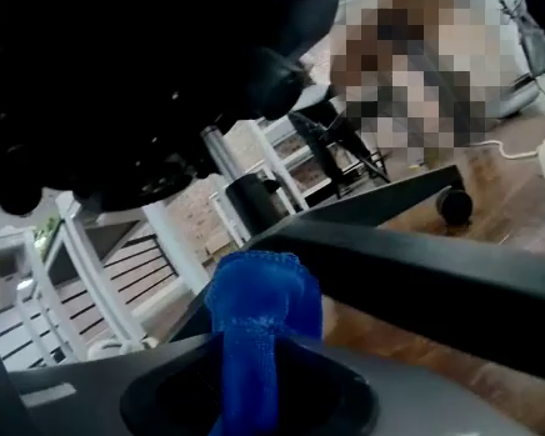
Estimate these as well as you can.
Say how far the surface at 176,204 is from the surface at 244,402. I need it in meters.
roughly 3.320m
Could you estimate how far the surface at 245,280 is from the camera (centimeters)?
Somewhere near 9.3cm.
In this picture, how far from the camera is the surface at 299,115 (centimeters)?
102.8cm, roughly.
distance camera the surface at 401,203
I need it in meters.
About 0.239m from the camera.
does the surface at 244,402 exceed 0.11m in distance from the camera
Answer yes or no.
No
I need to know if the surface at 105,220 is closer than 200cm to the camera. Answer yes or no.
Yes
